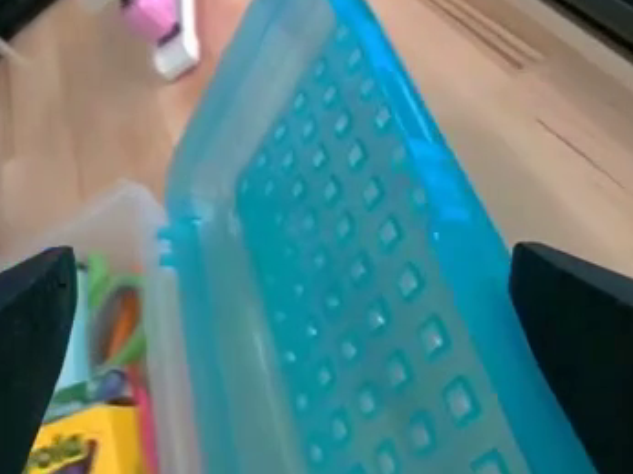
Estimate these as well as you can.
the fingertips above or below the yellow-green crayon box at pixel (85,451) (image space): above
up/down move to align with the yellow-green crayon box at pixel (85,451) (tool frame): 13.3 centimetres down
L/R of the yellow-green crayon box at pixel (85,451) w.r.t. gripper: left
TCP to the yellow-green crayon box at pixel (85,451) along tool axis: 8.7 centimetres
